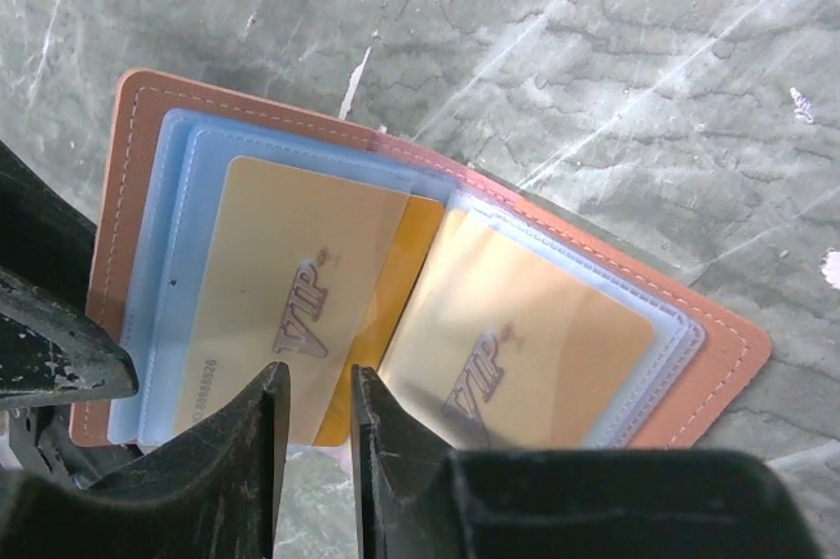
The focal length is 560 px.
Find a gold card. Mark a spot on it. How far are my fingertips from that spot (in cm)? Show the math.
Where the fingertips would meet: pixel (319, 377), depth ≈ 14.9 cm
Gold card: pixel (514, 351), depth ≈ 13.4 cm
Forward = object depth − fingertip depth = 13.4 − 14.9 = -1.5 cm
Right of the fingertips ≈ 4.7 cm
Down from the fingertips ≈ -0.8 cm
Straight-line distance = √(forward² + right² + down²) = √((-1.5)² + 4.7² + (-0.8)²) = 5.0 cm
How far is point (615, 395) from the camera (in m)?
0.122
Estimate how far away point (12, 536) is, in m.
0.033
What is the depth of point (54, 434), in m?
0.343
